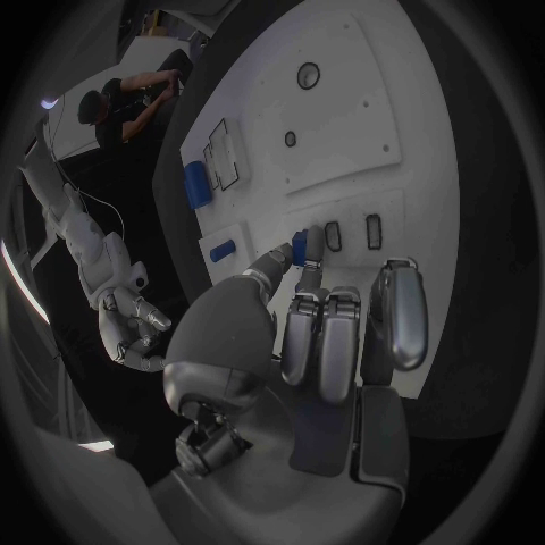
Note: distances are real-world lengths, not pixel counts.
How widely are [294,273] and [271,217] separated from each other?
62mm

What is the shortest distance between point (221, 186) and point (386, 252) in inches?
7.89

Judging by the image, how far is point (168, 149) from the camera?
308 millimetres

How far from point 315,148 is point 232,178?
0.105m

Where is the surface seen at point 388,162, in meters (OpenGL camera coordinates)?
(0.084, 0.066, -0.086)

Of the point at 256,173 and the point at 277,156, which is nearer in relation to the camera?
the point at 277,156

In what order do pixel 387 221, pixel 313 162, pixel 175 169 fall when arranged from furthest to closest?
pixel 175 169, pixel 313 162, pixel 387 221

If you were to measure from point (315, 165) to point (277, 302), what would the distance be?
0.162 metres

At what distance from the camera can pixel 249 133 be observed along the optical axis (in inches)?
6.24

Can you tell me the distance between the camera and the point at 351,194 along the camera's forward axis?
0.121 meters

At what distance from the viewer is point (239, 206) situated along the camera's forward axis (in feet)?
0.696

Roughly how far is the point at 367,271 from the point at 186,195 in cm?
37.2

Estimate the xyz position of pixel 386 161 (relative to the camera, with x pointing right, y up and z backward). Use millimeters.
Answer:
(83, 66, -87)

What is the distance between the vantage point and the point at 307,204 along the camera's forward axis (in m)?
0.151

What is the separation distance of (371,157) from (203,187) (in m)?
0.235

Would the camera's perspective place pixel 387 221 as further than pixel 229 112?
No

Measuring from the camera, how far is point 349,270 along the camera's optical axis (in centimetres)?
14.8

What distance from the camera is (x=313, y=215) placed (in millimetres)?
142

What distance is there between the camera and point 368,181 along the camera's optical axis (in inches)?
4.22

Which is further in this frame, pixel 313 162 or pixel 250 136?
pixel 250 136

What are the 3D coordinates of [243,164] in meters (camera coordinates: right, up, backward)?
(-0.038, 0.107, -0.170)

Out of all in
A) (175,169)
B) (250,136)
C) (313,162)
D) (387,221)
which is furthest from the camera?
(175,169)

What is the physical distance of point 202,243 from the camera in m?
0.292
